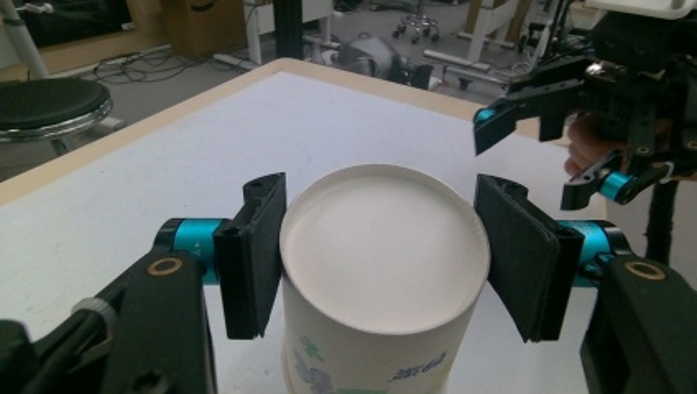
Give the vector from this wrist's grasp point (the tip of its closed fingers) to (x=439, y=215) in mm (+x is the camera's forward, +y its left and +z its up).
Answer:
(-10, -17, 2)

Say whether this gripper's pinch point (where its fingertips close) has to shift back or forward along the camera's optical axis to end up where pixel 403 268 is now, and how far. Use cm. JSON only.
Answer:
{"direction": "back", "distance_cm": 2.3}

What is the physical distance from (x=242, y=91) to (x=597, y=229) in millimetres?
549

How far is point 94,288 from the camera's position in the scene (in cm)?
26.7

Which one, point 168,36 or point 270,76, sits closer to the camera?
point 270,76

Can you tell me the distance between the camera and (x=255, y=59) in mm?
2194

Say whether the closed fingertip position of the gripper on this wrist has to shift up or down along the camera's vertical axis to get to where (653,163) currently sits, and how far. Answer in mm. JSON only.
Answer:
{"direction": "up", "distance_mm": 27}

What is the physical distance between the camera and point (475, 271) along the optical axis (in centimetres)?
9.0

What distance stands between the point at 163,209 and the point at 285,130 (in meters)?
0.186

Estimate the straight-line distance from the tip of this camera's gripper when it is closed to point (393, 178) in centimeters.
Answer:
1.7

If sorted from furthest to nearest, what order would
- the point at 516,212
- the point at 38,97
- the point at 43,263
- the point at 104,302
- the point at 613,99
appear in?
the point at 38,97, the point at 43,263, the point at 613,99, the point at 516,212, the point at 104,302

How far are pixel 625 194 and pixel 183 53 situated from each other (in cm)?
269.6

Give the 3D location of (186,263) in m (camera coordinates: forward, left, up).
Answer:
(0.068, 0.031, -0.013)

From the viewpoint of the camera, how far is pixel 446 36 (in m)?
2.912

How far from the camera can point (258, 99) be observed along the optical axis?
53.2 centimetres

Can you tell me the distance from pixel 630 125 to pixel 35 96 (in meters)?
1.281

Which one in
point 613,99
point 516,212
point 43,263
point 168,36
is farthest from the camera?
point 168,36

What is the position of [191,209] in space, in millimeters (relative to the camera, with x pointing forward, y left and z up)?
(340, 150, -12)

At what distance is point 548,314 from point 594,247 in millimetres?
18

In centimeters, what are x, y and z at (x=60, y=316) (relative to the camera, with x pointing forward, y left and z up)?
(24.8, 20.2, -8.3)

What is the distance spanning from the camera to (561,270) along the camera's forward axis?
71 millimetres

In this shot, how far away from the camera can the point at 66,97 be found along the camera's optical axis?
3.160 ft

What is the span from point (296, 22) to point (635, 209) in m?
1.239

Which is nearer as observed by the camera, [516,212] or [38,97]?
[516,212]

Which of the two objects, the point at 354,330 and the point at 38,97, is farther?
the point at 38,97

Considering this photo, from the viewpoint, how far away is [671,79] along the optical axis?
21.6 cm

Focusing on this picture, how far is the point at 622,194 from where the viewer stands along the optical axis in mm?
195
